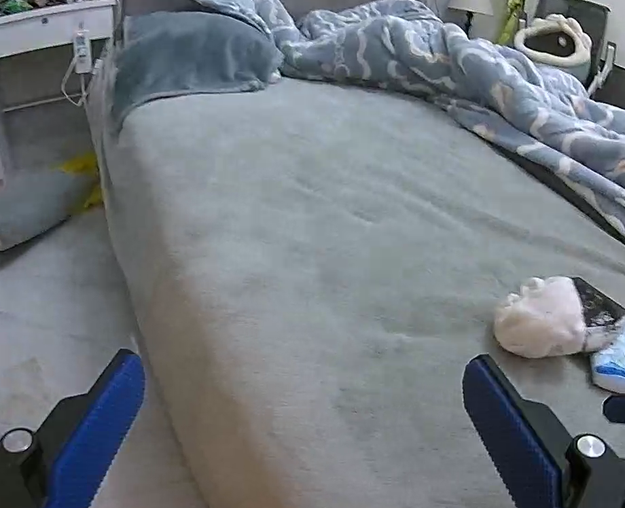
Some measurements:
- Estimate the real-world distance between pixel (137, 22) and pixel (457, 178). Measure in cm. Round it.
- 109 centimetres
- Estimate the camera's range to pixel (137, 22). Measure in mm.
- Around 1063 millimetres.
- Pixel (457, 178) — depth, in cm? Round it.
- Close to 53 centimetres.
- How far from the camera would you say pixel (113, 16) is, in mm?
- The camera is 1156 millimetres from pixel (113, 16).
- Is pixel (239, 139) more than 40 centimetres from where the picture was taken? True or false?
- True.
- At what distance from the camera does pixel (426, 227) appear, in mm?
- Depth: 411 millimetres.
